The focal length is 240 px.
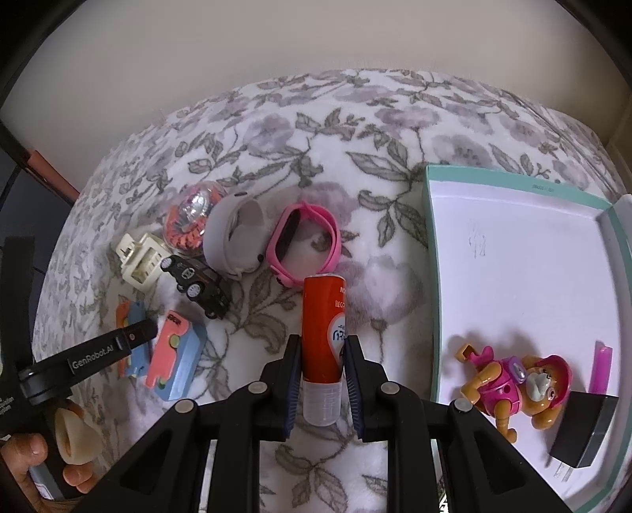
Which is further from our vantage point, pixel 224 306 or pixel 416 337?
pixel 224 306

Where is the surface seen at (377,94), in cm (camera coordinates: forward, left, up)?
(23.1, -7.0, 22.6)

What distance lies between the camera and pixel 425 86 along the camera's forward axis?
0.225 metres

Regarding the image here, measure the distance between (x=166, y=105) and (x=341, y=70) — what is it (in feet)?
1.357

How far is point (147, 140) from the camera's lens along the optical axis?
1.188 feet

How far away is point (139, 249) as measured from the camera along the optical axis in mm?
177

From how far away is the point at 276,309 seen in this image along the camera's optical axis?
16.5 centimetres

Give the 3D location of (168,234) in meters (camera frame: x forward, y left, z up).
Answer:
(0.179, 0.132, 0.038)

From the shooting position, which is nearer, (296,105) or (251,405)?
(251,405)

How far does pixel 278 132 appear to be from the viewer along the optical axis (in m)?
0.234

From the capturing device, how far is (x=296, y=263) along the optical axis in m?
0.174

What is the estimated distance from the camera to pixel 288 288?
6.65 inches

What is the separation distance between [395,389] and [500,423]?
0.077m

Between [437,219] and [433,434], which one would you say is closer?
[433,434]

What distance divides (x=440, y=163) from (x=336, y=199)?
0.100m

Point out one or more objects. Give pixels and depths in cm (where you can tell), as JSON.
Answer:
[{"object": "black charger", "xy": [585, 430]}, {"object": "teal-rimmed box", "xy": [431, 276]}, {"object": "orange tube", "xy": [324, 336], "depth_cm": 10.7}]

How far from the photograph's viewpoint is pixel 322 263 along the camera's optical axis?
169mm

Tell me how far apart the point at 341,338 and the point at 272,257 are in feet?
0.256
